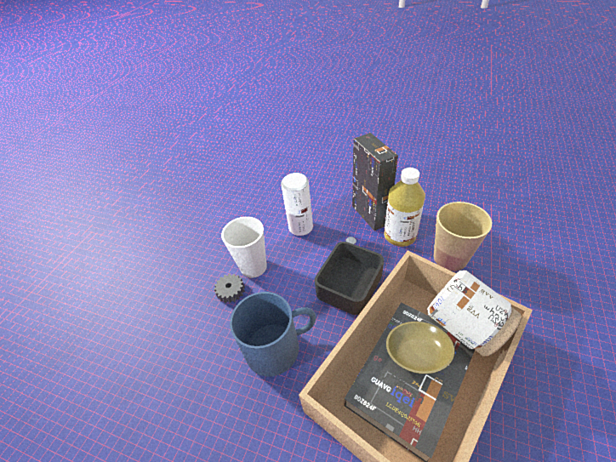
Question: Looking at this photo, what's the depth of the jar at (475, 314)?
A: 8.6 inches
B: 1.8 inches
C: 4.0 inches
D: 18.6 inches
Answer: D

Question: Now find how far the jar at (475, 314) is from the gear at (229, 288).
A: 41.8 inches
B: 16.3 inches
C: 26.1 inches
Answer: B

Question: How far is the can at (298, 203) located from the cup at (251, 253)?
A: 21.7 inches
B: 10.8 inches
C: 5.4 inches
D: 2.7 inches
Answer: C

Question: What depth does the camera see the cup at (251, 253) at?
A: 47.4 inches
B: 24.6 inches
Answer: B

Question: depth of the gear at (229, 288)
A: 25.7 inches
B: 71.9 inches
C: 15.4 inches
D: 43.0 inches
Answer: A

